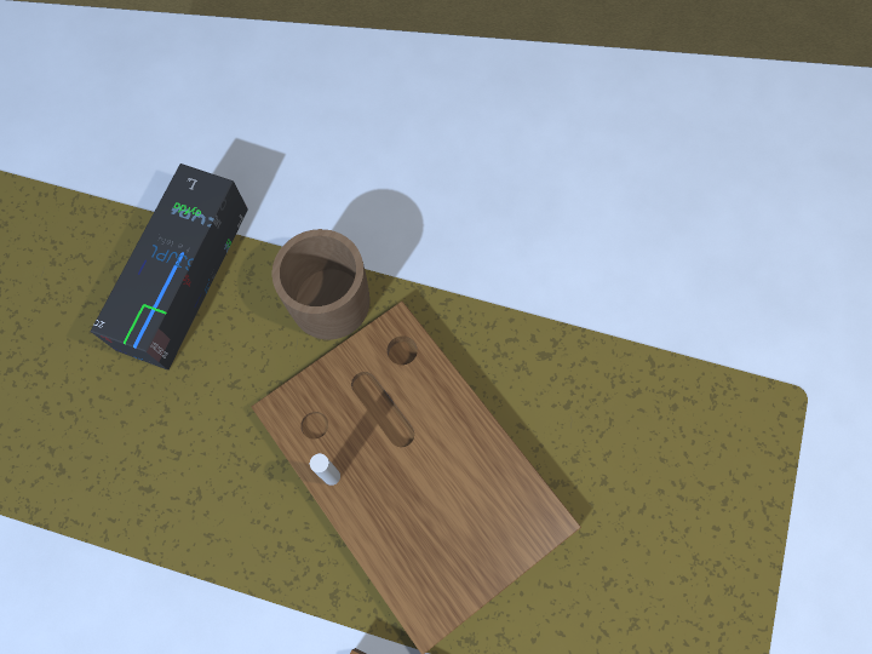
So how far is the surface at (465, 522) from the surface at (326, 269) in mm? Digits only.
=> 191
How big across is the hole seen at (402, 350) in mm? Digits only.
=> 19
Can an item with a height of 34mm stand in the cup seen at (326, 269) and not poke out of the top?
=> Yep.
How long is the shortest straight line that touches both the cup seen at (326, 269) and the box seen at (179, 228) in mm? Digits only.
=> 53
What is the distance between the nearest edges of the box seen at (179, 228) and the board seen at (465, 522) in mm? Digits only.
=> 65
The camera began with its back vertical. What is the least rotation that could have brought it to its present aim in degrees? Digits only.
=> 71
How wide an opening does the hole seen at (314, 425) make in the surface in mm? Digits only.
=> 17
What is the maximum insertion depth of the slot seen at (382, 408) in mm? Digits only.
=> 7
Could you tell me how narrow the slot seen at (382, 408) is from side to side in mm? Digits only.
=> 16
